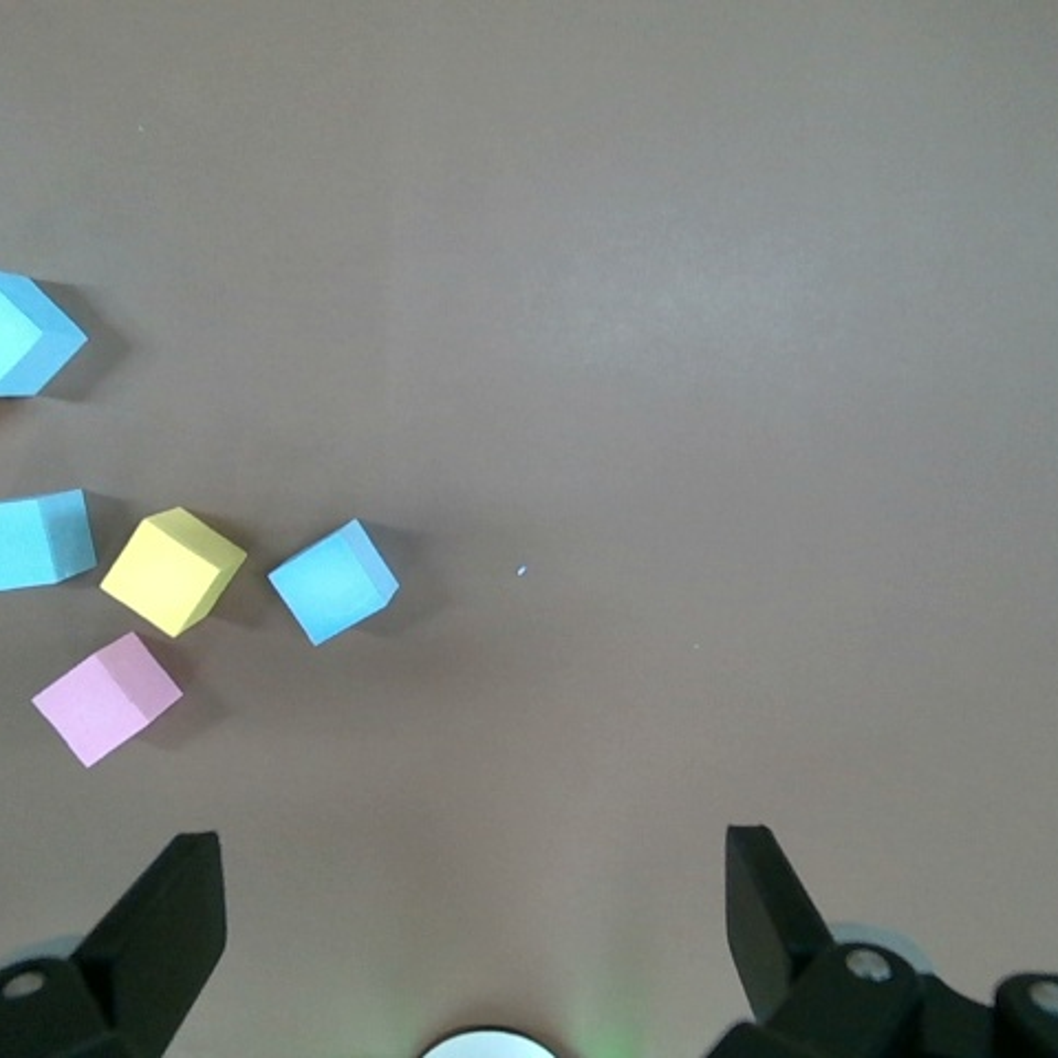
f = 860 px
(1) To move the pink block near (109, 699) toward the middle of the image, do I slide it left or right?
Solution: right
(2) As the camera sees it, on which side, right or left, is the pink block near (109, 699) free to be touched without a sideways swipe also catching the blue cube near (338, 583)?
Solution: left
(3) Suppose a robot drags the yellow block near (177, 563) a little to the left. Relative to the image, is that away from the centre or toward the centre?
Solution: away from the centre
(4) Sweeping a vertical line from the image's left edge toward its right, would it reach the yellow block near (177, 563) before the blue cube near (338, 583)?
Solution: yes
